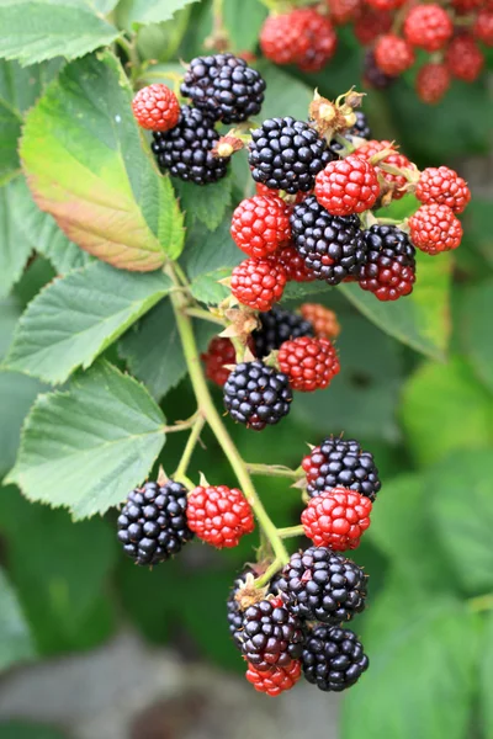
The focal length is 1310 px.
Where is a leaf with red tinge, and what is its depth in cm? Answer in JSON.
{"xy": [99, 168], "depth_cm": 35.8}
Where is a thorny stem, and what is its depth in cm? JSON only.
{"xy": [217, 420], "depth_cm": 34.3}
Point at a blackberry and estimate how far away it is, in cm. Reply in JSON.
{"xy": [328, 242], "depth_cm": 30.5}
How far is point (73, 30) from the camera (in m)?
0.357
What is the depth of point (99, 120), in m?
0.360
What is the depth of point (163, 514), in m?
0.325
